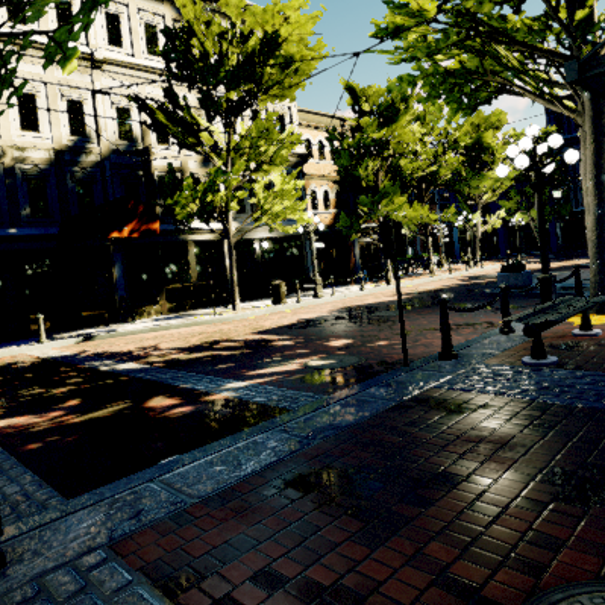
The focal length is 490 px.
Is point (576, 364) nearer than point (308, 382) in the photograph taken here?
Yes

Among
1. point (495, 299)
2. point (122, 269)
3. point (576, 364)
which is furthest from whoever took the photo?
point (122, 269)

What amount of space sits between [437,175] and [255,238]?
1268 centimetres

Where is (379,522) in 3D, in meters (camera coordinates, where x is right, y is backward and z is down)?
(0.48, -3.06, 1.34)

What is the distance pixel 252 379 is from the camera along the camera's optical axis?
7716 millimetres

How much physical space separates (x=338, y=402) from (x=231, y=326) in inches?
389

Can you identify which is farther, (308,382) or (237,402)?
(308,382)

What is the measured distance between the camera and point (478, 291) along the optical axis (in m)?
17.2

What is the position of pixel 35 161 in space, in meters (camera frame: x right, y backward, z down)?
(-9.26, -16.87, -4.95)

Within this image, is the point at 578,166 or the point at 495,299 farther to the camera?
the point at 578,166

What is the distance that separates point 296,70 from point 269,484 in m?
15.6

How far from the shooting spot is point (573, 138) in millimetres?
42429

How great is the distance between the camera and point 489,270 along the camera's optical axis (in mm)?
28890

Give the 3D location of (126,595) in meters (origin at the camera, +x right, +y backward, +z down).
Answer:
(-0.90, -2.64, 1.49)

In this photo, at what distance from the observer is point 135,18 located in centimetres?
1929

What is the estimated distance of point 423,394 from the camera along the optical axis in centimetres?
549

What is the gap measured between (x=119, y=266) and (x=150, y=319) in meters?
2.39

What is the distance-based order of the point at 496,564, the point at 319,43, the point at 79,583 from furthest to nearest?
the point at 319,43 → the point at 79,583 → the point at 496,564

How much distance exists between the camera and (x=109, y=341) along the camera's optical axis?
48.1ft

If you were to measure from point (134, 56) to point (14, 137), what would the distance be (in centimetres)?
592

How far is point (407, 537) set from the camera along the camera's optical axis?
287 cm

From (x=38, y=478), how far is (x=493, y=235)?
166 feet

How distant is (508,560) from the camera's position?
2.57m
